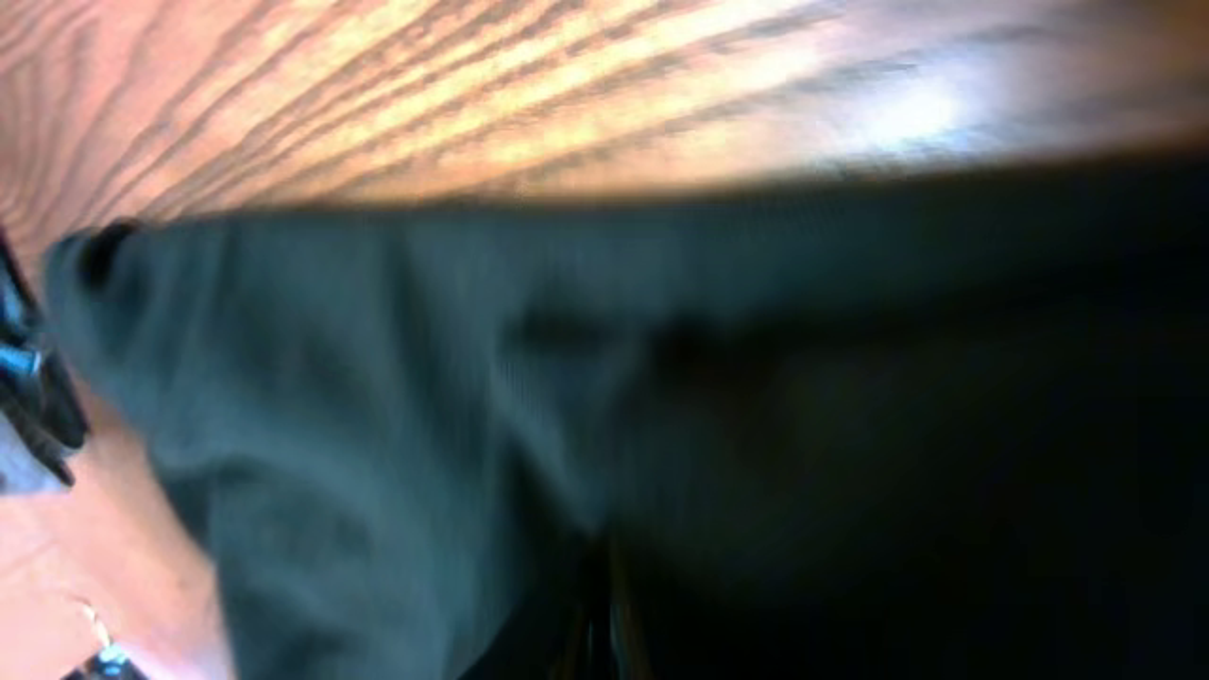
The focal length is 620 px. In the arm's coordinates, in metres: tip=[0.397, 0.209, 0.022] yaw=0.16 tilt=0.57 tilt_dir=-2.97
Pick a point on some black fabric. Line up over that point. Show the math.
Black fabric: pixel (845, 390)
Going straight down, the gripper lands at: (650, 502)
Offset right in the image ≈ 0.027 m
Offset up in the image ≈ 0.028 m
Image right, in the arm's axes = (cos(yaw), sin(yaw)) = (cos(0.16), sin(0.16)) = (0.987, 0.159)
Image up, in the arm's axes = (-sin(yaw), cos(yaw)) = (-0.159, 0.987)
Move = offset right · image right + offset up · image up = 0.027 · (0.987, 0.159) + 0.028 · (-0.159, 0.987) = (0.022, 0.032) m
Goal = tip + move = (0.397, 0.209) + (0.022, 0.032) = (0.419, 0.241) m
Length of the move = √(0.022² + 0.032²) = 0.039 m
Lined up already (within 0.02 m)? 0.039 ≥ 0.02, so no
